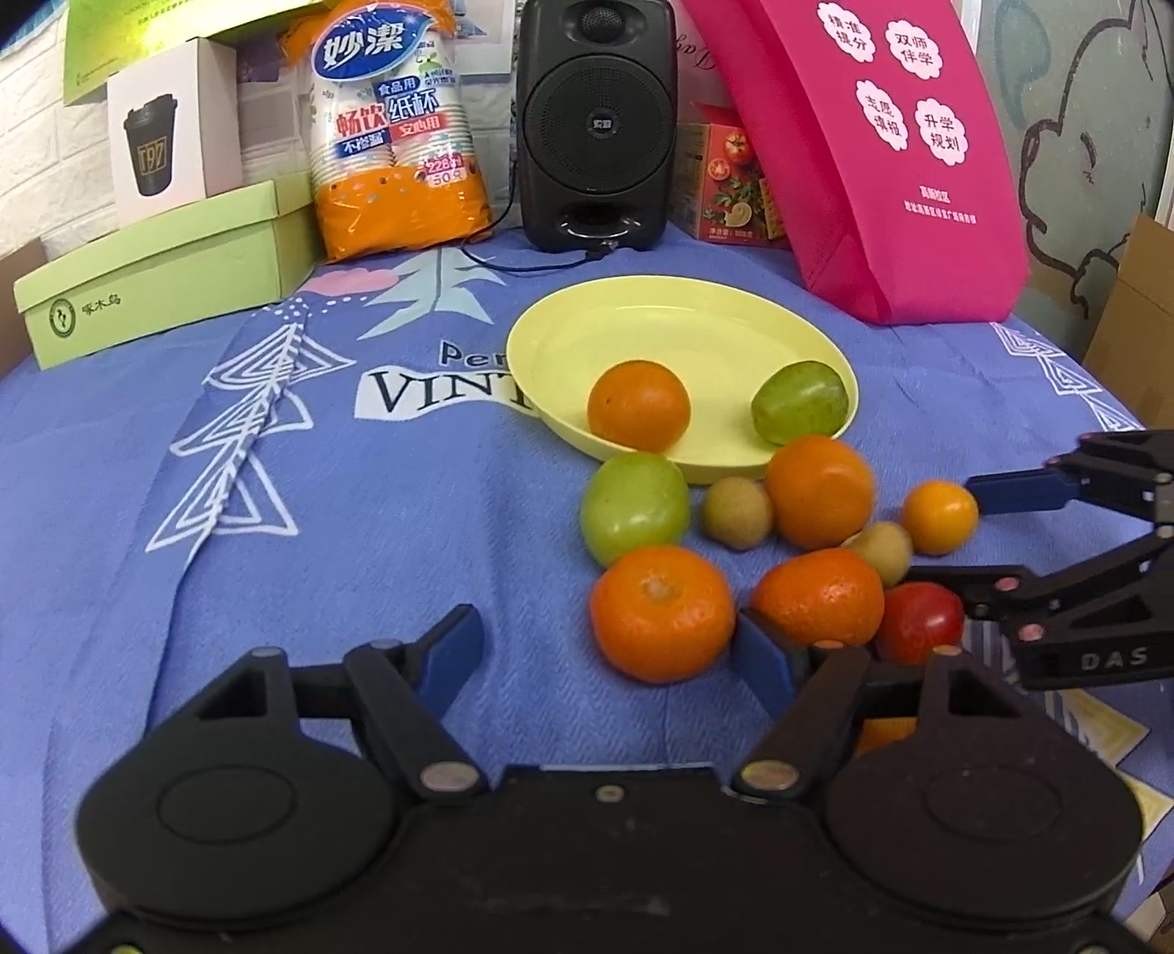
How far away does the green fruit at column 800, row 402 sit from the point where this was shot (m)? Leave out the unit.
0.227

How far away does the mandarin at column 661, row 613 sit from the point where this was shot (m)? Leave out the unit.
0.139

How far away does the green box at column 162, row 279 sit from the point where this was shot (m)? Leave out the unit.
0.285

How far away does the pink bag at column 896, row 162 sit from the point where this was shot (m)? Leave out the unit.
0.350

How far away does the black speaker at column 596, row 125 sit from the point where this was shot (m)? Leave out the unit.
0.352

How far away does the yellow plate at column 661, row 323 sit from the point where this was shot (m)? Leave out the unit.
0.328

